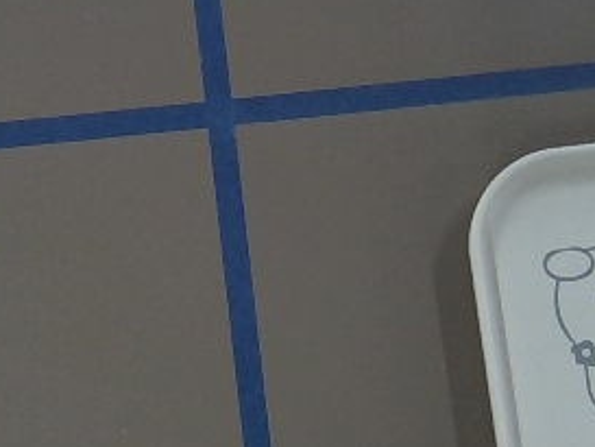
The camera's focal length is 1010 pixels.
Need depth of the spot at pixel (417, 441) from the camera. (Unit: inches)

14.5 inches.

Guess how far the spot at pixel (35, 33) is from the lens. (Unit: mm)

374 millimeters.

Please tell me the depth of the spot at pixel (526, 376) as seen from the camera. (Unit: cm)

37.5 centimeters.

